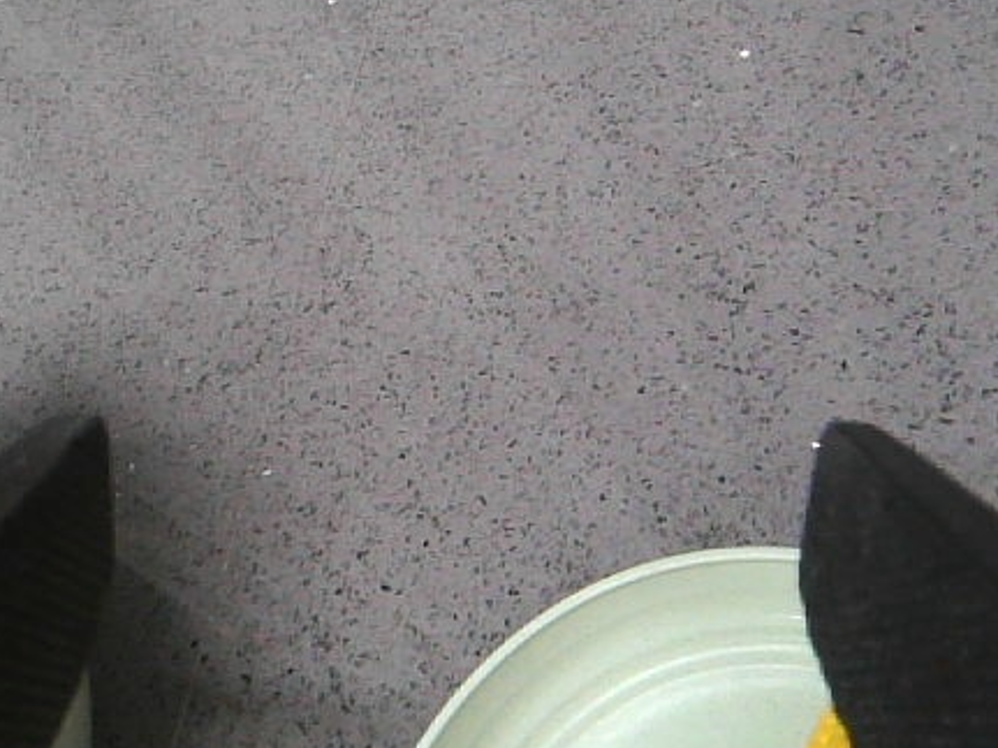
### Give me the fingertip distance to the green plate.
It's 20.1 centimetres.

